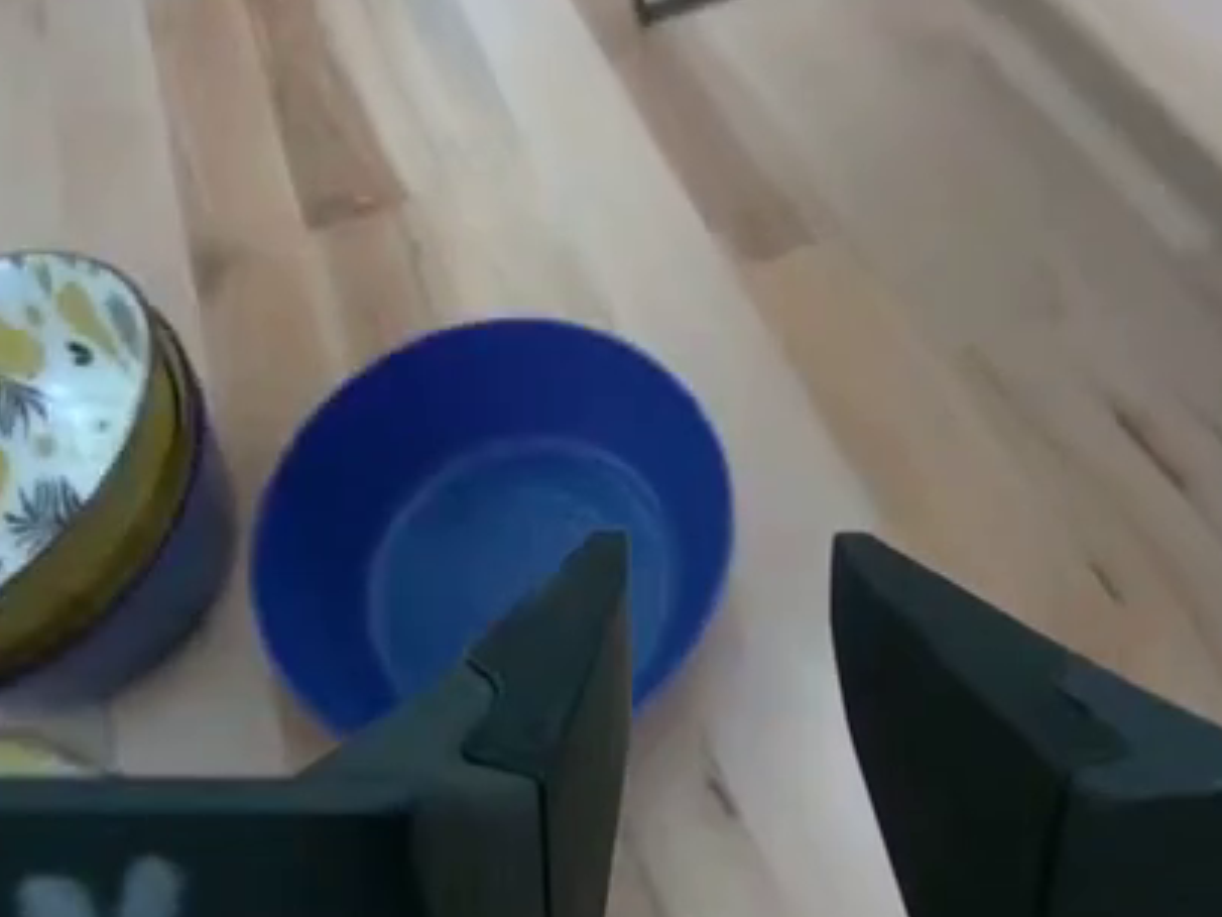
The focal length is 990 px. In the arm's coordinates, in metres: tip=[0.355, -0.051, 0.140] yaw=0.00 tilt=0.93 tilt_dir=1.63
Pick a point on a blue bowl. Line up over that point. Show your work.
Blue bowl: at (488, 558)
Spot straight below the gripper: (725, 813)
Offset right in the picture ~ -0.065 m
Offset up in the picture ~ 0.069 m
Picture right, in the arm's axes = (cos(yaw), sin(yaw)) = (cos(0.00), sin(0.00)) = (1.000, 0.000)
Picture up, in the arm's axes = (-sin(yaw), cos(yaw)) = (0.000, 1.000)
Move = offset right * picture right + offset up * picture up = -0.065 * (1.000, 0.000) + 0.069 * (0.000, 1.000) = (-0.065, 0.069) m
Goal = tip + move = (0.355, -0.051) + (-0.065, 0.069) = (0.290, 0.018) m
Length of the move = sqrt((-0.065)**2 + 0.069**2) = 0.095 m
Lined up before the move (within 0.02 m)? 0.095 >= 0.02, so no
